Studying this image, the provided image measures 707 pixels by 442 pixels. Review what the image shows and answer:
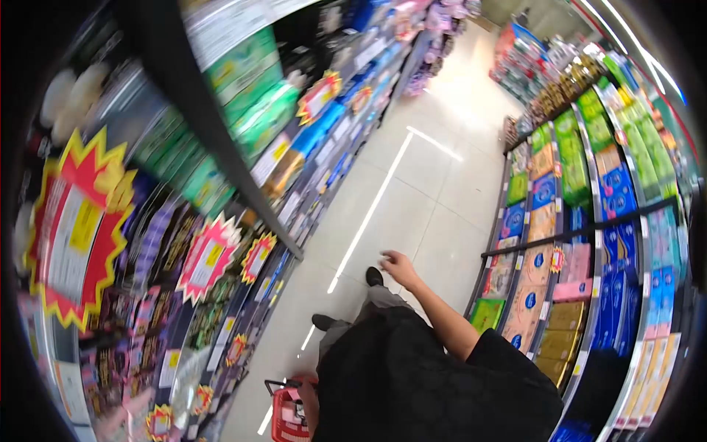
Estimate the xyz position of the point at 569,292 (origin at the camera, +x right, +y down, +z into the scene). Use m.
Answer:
(1.015, 0.274, 0.720)

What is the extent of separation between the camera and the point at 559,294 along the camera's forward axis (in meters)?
0.785

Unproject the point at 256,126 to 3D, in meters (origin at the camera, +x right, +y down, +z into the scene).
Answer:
(-0.133, -0.140, 0.245)

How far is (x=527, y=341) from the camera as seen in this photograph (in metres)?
0.827

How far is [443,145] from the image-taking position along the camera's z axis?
174.7 centimetres

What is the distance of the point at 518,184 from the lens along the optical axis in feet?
4.836

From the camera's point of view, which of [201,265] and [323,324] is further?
[323,324]

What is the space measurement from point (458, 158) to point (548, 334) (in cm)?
151.3

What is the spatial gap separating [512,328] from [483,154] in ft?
4.887

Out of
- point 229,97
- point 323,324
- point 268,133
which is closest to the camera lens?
point 229,97

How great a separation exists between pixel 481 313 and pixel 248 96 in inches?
61.33

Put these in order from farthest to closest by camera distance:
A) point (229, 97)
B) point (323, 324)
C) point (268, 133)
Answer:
point (323, 324)
point (268, 133)
point (229, 97)

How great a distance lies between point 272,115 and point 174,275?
0.844ft

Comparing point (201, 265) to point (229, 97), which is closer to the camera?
point (229, 97)

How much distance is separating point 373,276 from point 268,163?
3.642 ft

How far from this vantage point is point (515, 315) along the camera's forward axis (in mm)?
1017

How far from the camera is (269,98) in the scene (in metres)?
0.252

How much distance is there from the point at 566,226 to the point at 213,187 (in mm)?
1558

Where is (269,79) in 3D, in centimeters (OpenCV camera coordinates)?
(-12.5, -21.5, 23.9)

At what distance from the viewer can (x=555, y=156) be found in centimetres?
108.7

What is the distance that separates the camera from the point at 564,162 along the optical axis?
97.6cm

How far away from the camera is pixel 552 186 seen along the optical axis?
1.092 metres
